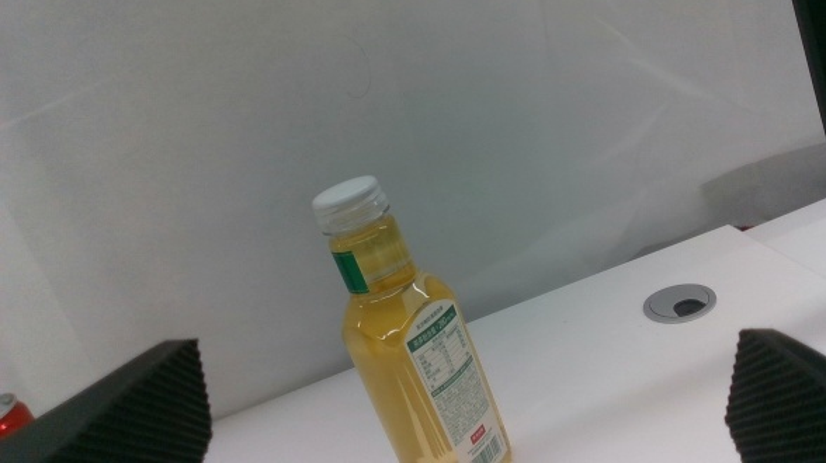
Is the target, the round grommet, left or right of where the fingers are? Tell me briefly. Right, no doubt.
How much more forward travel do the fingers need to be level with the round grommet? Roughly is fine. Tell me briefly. Estimated 351 mm.
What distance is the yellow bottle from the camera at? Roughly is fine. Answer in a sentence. The camera is 347 mm from the yellow bottle.
